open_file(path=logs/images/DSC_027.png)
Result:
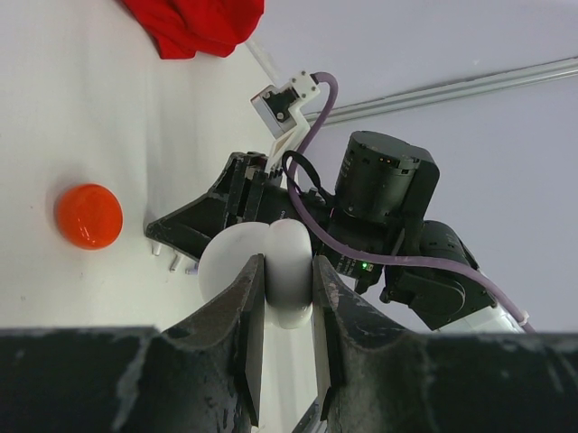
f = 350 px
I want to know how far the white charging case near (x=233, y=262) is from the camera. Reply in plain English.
From the lens, the white charging case near (x=233, y=262) is about 15.8 centimetres away.
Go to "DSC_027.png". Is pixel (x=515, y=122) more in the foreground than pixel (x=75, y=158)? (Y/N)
N
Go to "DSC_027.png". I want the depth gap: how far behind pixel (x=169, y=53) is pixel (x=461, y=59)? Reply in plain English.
Relative to the camera, pixel (x=461, y=59) is deeper than pixel (x=169, y=53) by 36.4 centimetres.
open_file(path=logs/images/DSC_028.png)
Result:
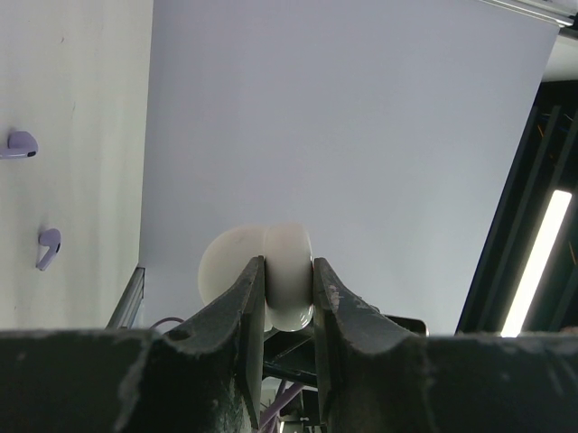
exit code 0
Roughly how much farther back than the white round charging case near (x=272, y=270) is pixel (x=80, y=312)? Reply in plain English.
How much farther pixel (x=80, y=312) is than the white round charging case near (x=272, y=270) from the camera: 25.4 centimetres.
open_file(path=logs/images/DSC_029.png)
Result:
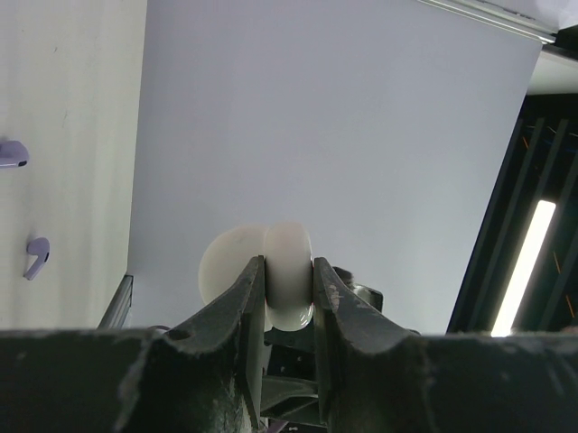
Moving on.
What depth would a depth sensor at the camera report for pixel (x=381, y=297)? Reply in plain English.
From where the picture was taken, pixel (x=381, y=297) is about 28.6 centimetres away.
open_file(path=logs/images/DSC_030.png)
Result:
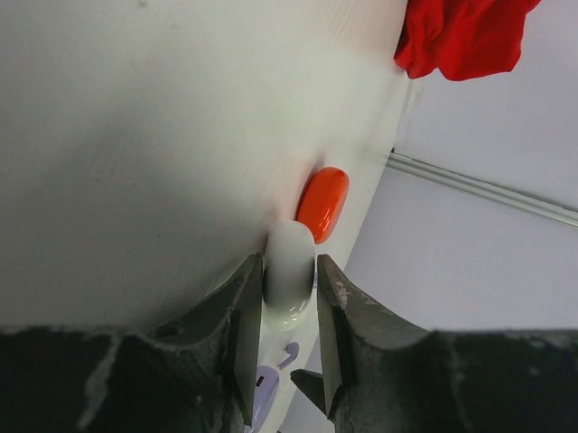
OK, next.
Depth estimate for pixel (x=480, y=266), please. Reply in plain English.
The distance between the camera and pixel (x=480, y=266) comes out to 83.1 centimetres.
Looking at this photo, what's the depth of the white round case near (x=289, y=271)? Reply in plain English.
The depth of the white round case near (x=289, y=271) is 13.4 centimetres.
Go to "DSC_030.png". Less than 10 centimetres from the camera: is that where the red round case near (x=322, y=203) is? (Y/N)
N
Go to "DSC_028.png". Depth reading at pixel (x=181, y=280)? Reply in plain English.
The image puts pixel (x=181, y=280) at a depth of 83.0 centimetres.
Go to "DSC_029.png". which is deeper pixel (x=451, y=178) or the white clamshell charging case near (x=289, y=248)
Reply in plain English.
Between pixel (x=451, y=178) and the white clamshell charging case near (x=289, y=248), the one lying at greater depth is pixel (x=451, y=178).
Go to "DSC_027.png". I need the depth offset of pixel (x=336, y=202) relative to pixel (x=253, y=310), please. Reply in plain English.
The extra depth of pixel (x=336, y=202) over pixel (x=253, y=310) is 18.0 centimetres.
